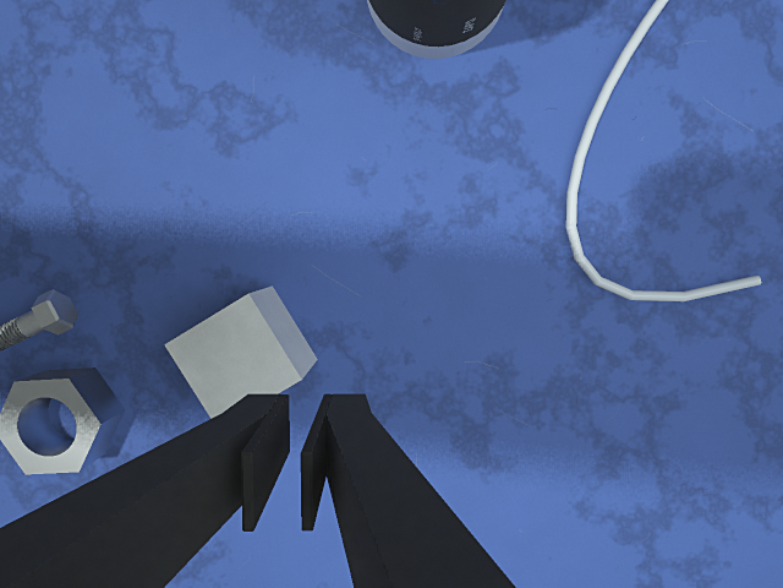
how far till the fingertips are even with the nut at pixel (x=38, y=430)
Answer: 10 centimetres
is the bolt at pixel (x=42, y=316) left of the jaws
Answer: Yes
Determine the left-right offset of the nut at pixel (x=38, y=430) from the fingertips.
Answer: Left: 13 centimetres
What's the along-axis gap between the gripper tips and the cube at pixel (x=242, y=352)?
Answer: 6 centimetres
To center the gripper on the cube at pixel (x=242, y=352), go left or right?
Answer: Left
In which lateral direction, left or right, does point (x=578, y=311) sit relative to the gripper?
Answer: Right
